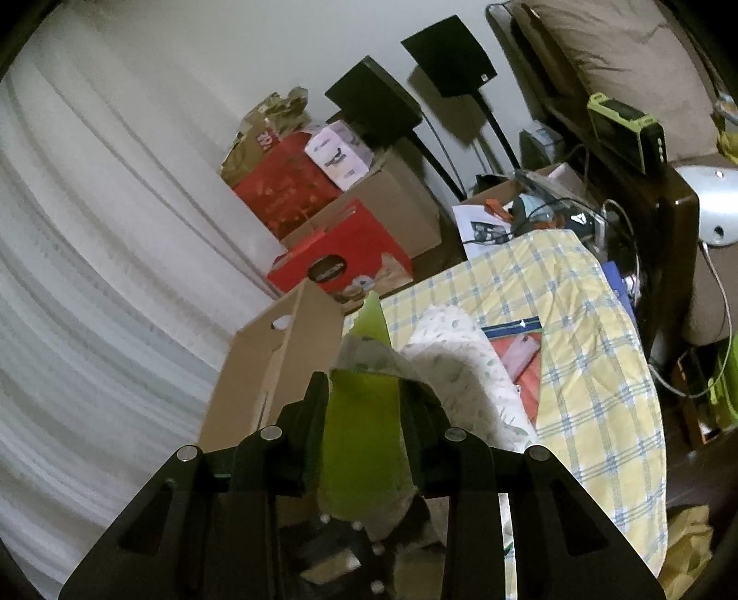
The distance from the camera to the spot at pixel (432, 432) is 8.0cm.
Comparing how far the spot at pixel (603, 272) and the spot at pixel (576, 191) are from the camera, the farther is the spot at pixel (576, 191).
Comparing the spot at pixel (246, 375) with the spot at pixel (239, 200), the nearer to the camera is the spot at pixel (246, 375).
In camera coordinates, the spot at pixel (527, 334) has a depth of 22.6cm.
The straight-line distance between the spot at pixel (576, 191) and the spot at pixel (432, 432) is 65.2cm.
The camera sees the spot at pixel (529, 273) at a depth of 27.9cm.
